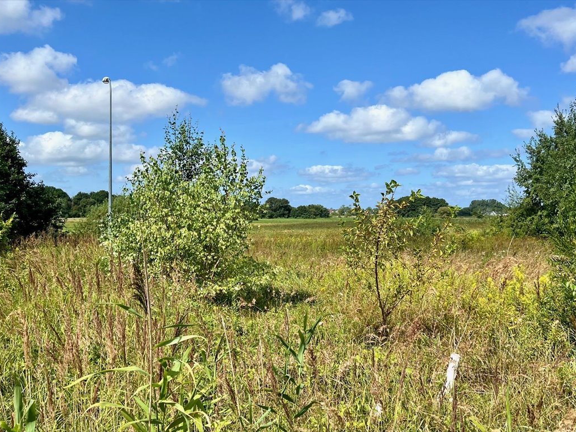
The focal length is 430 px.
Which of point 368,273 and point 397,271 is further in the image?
point 397,271

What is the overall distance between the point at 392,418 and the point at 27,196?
823 inches

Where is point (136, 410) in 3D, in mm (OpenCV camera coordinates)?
(-779, 998, 2171)

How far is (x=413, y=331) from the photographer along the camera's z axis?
9.27 ft

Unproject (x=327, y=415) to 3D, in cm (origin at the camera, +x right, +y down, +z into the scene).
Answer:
(19, 100, 216)

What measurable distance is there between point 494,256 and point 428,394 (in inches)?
384

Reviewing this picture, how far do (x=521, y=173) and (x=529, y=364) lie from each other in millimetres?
20322

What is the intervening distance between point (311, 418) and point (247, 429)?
433mm

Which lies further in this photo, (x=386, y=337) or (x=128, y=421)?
(x=386, y=337)

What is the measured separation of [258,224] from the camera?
290 inches

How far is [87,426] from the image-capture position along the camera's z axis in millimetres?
2342

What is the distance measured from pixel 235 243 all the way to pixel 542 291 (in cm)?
419

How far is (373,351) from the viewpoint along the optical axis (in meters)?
2.88

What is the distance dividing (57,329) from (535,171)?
2188 centimetres

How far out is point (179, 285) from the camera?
4.28 m

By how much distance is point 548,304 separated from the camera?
4.99 meters

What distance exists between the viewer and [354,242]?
5.03 meters

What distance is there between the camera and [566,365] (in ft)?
12.1

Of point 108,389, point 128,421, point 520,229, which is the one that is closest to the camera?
point 128,421

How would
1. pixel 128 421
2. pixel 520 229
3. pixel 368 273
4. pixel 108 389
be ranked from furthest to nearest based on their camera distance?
pixel 520 229 → pixel 368 273 → pixel 108 389 → pixel 128 421

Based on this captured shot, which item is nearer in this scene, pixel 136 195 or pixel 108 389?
pixel 108 389

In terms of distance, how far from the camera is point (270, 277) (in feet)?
22.8

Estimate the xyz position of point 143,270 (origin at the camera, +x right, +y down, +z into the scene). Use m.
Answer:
(-0.53, 0.20, 1.55)
